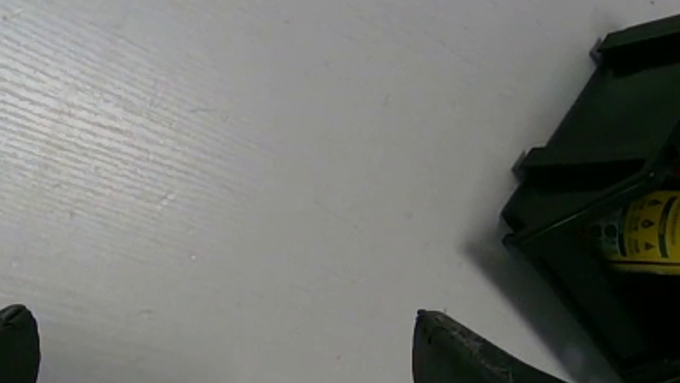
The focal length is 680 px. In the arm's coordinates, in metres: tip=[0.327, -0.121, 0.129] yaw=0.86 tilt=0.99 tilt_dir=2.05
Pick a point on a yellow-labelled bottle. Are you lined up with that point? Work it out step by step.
Yellow-labelled bottle: pixel (668, 232)
Going straight down, the gripper lands at: (81, 291)
Gap right in the image ≈ 0.249 m
Gap up in the image ≈ 0.023 m
Image right, in the arm's axes = (cos(yaw), sin(yaw)) = (cos(0.86), sin(0.86)) = (0.652, 0.758)
Image up, in the arm's axes = (-sin(yaw), cos(yaw)) = (-0.758, 0.652)
Move = gap right × image right + gap up × image up = 0.249 × (0.652, 0.758) + 0.023 × (-0.758, 0.652) = (0.145, 0.204) m
Target = tip + move = (0.327, -0.121) + (0.145, 0.204) = (0.472, 0.083) m
Length of the move = √(0.145² + 0.204²) = 0.250 m
Lined up (within 0.02 m)? 0.250 ≥ 0.02, so no
